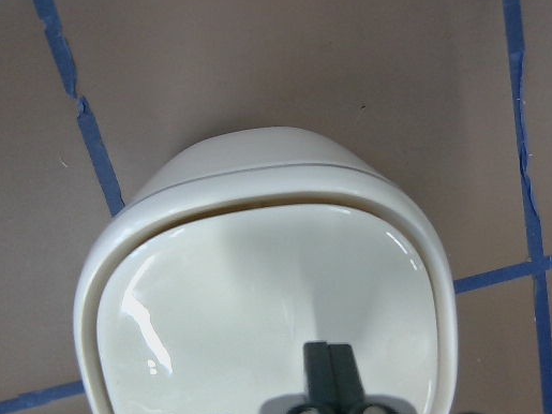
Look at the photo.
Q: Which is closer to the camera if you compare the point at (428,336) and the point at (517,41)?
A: the point at (428,336)
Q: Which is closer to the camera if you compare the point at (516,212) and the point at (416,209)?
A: the point at (416,209)
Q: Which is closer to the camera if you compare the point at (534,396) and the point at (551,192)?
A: the point at (551,192)
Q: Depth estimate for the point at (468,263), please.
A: about 0.313 m
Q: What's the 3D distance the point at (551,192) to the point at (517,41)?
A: about 0.096 m
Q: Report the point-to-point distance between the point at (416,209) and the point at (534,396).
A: about 0.267 m
